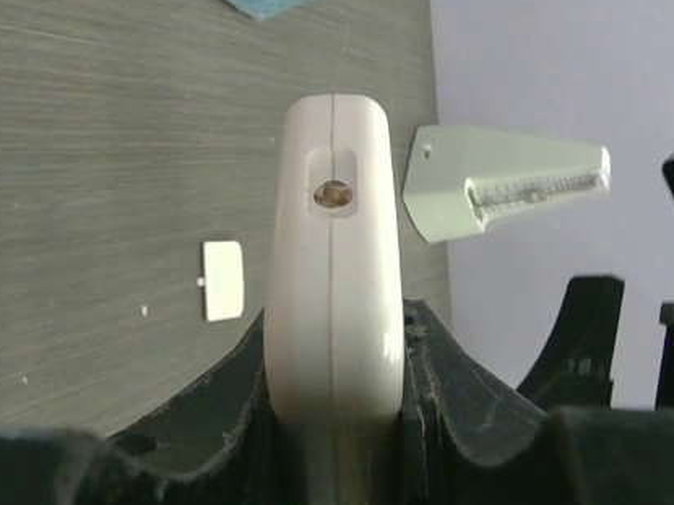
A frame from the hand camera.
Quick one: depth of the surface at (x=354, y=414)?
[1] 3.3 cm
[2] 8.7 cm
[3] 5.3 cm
2
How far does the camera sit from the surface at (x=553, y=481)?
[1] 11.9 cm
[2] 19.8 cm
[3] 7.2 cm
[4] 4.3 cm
4
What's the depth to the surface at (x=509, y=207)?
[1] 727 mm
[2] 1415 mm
1
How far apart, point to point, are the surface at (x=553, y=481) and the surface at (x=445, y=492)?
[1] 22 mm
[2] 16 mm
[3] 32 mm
3
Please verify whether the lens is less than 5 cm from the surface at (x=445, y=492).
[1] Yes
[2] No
2
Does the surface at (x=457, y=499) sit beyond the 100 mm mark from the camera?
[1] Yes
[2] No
2
